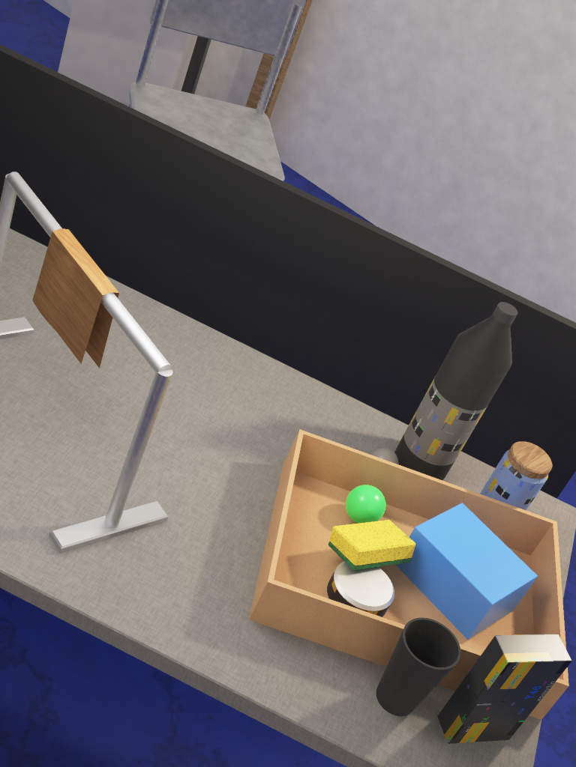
(1) I want to know how far the jar at (519,475) is from the cup at (413,674). Measure in metres.
Solution: 0.40 m
(2) I need the actual distance from the bottle at (458,395) to the box at (503,687), not the on-screen one. Measure in metres.
Solution: 0.46 m
(3) Okay, the cup at (413,674) versus the bottle at (458,395): which one's closer to the camera?
Solution: the cup
(4) Depth reading at the jar at (519,475)? Measure in metres.
Solution: 1.64 m
(5) How far from the camera would you say pixel (309,138) is? Measure in metres.
Solution: 4.27 m
(6) Work out how far pixel (7,216) is from the camera's viewpoint. Measure in metres.
Solution: 1.54 m
(7) Range to the box at (503,687)? Measure in metres.
Solution: 1.34 m
(8) Check whether pixel (422,261) lies at a greater depth than pixel (330,89). Return a boolean.
Solution: false
